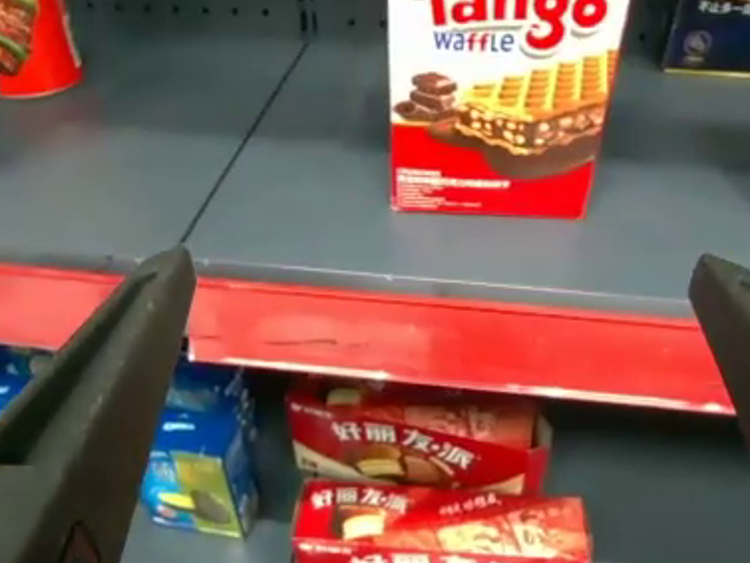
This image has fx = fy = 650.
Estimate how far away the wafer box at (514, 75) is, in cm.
28.6
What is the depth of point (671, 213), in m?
0.340
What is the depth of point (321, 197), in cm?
35.5
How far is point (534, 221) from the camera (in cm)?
33.5
